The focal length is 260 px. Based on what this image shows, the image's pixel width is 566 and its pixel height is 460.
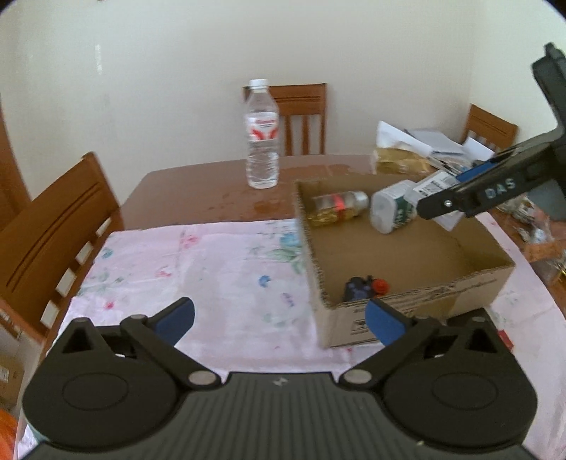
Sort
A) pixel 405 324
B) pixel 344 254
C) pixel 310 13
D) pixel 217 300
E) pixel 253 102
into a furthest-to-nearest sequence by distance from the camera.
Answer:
1. pixel 310 13
2. pixel 253 102
3. pixel 344 254
4. pixel 217 300
5. pixel 405 324

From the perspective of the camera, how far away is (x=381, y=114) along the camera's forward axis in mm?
1212

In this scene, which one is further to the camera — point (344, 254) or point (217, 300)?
point (344, 254)

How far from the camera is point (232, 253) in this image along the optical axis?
380mm

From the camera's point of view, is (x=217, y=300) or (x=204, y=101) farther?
(x=204, y=101)

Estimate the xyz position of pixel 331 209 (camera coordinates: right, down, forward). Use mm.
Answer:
(76, -41, 380)

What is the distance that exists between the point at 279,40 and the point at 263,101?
0.835 meters

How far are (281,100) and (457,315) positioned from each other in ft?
3.709

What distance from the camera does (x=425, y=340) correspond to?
0.074 metres

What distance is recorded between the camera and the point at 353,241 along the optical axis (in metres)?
0.371

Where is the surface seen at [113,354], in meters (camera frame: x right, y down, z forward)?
(-0.049, 0.034, 0.061)

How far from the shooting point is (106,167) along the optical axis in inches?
48.61

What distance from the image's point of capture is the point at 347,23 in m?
0.911

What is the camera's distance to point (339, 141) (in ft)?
4.258

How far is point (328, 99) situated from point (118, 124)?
1.091 m

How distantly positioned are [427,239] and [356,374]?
0.372 m

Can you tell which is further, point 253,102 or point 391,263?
point 253,102

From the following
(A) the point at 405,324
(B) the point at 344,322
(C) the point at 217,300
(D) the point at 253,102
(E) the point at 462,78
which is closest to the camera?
(A) the point at 405,324

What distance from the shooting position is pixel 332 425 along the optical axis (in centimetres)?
4.3

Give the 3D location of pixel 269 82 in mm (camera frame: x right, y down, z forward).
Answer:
(-48, -728, 1089)

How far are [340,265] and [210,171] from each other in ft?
1.396

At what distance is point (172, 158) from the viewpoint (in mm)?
1267

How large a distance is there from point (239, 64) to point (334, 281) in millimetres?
1136
